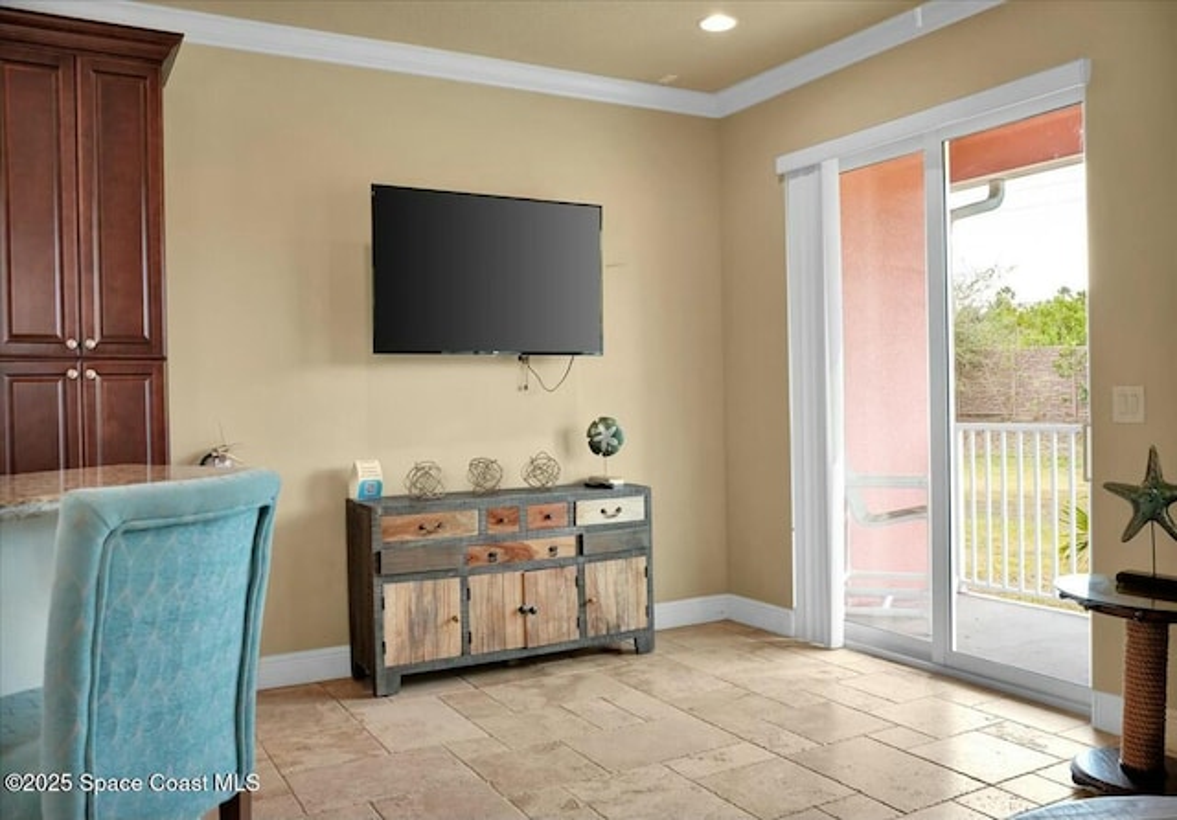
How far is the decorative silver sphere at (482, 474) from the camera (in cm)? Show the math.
Endpoints: (466, 474), (503, 474)
Actual span ≈ 17.3 cm
Apparent span = 503 - 466 = 37 px
Focal length ≈ 980 px
Depth = focal length * actual span / apparent span = 980 * 17.3 / 37 = 458.2 cm
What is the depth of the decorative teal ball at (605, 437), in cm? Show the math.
Endpoints: (605, 416), (605, 458)
Actual span ≈ 20.2 cm
Apparent span = 458 - 416 = 42 px
Depth = focal length * actual span / apparent span = 980 * 20.2 / 42 = 471.3 cm
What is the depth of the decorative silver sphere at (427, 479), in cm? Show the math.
Endpoints: (404, 482), (443, 482)
Actual span ≈ 17.8 cm
Apparent span = 443 - 404 = 39 px
Depth = focal length * actual span / apparent span = 980 * 17.8 / 39 = 447.3 cm
